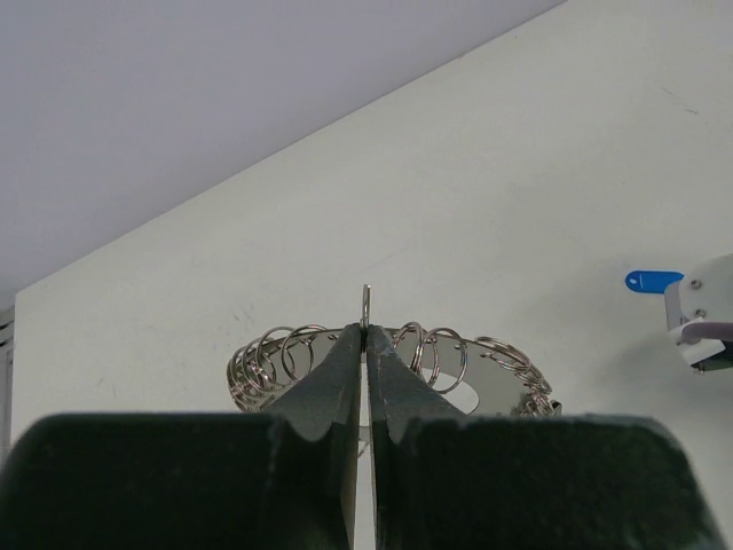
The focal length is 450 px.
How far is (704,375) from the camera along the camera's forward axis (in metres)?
0.339

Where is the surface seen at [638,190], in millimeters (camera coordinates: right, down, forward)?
(271, -92, 448)

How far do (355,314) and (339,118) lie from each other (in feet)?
1.071

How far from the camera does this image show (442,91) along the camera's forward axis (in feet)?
2.017

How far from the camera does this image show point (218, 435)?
3.2cm

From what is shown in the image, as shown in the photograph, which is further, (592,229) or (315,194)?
(315,194)

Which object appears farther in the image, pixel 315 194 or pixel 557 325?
pixel 315 194

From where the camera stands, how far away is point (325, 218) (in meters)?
0.530

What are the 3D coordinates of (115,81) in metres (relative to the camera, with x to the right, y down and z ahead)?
(-0.276, -0.218, 0.483)

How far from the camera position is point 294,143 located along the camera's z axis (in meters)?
0.625

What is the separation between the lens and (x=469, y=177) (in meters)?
0.513

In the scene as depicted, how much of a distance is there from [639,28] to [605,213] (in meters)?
0.330

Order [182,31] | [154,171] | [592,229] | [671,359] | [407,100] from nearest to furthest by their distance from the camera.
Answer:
[671,359]
[592,229]
[182,31]
[154,171]
[407,100]

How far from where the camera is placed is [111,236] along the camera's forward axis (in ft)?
1.984

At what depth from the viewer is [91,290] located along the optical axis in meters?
0.559

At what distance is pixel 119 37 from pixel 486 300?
1.497 feet

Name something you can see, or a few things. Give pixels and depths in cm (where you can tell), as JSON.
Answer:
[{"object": "blue-tagged key", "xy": [653, 281], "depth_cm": 38.7}, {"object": "keyring", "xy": [504, 364]}]

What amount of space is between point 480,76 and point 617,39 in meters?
0.181
